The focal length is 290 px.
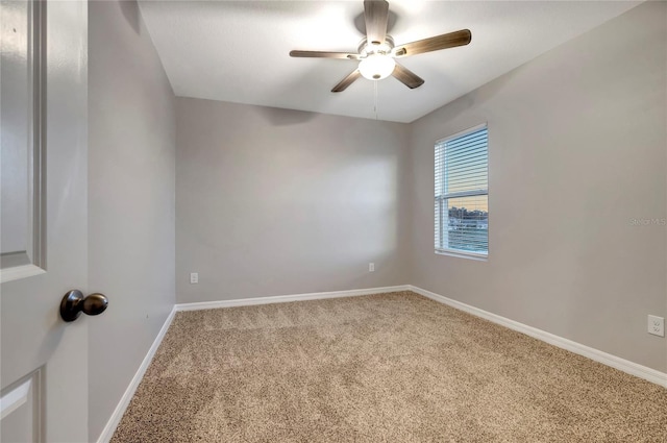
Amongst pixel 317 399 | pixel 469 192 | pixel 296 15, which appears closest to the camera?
pixel 317 399

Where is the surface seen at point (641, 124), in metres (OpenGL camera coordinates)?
(2.02, 0.64, -1.88)

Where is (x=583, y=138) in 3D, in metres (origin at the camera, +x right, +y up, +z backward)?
(1.89, 0.63, -2.17)

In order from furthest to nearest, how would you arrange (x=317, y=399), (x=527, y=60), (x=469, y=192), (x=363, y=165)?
(x=363, y=165) → (x=469, y=192) → (x=527, y=60) → (x=317, y=399)

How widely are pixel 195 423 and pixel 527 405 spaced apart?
1.77m

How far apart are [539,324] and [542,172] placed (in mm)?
1305

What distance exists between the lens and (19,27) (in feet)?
1.44

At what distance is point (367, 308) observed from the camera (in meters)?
3.35

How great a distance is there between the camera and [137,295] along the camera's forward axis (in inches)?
69.8

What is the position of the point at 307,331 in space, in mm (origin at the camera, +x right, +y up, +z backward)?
(-235, -1017, -2643)

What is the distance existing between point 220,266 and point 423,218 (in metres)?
2.66

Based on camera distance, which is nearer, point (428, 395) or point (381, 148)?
point (428, 395)

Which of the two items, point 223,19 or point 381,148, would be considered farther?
point 381,148

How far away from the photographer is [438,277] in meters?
3.62

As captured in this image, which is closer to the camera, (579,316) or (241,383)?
(241,383)

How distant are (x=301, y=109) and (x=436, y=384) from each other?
322 cm

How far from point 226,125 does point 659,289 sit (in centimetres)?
397

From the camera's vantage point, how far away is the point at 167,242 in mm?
2771

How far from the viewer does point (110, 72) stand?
4.56ft

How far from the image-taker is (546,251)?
2.42 m

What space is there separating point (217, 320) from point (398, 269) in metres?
2.45

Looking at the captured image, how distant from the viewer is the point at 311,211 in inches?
146

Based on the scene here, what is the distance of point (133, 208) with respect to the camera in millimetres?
1725
